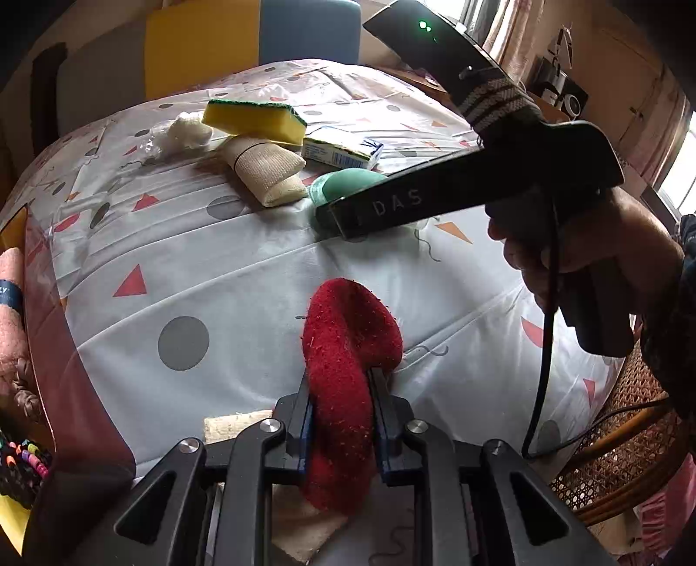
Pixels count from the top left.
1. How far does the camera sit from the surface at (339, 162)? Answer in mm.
239
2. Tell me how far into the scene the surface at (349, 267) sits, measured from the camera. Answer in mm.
171
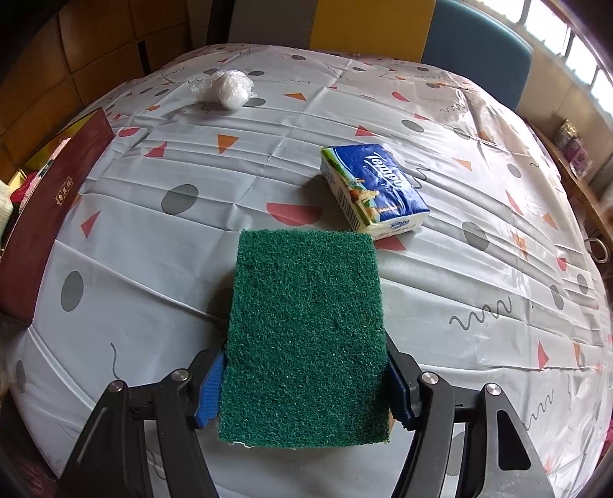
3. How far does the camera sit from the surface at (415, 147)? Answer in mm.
211
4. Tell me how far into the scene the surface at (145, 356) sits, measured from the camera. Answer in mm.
103
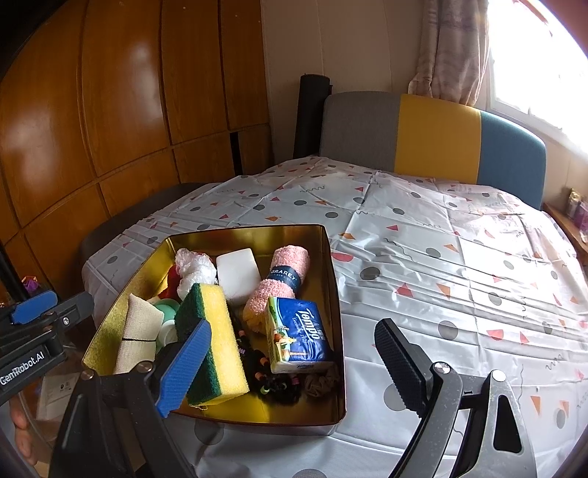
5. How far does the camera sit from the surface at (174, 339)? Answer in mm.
209
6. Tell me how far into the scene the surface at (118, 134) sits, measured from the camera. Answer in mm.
602
